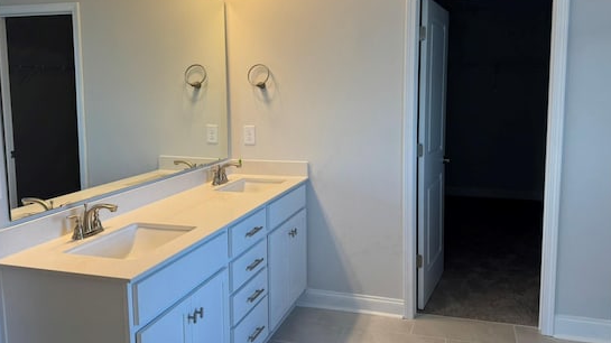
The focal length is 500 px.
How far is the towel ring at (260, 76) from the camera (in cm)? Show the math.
Edge pixels: (259, 63), (259, 89)
Actual size: about 17.5 cm
Size in the image = 89 - 63 = 26 px
Distance from the camera = focal length * actual size / size in the image = 500 * 17.5 / 26 = 336.5 cm
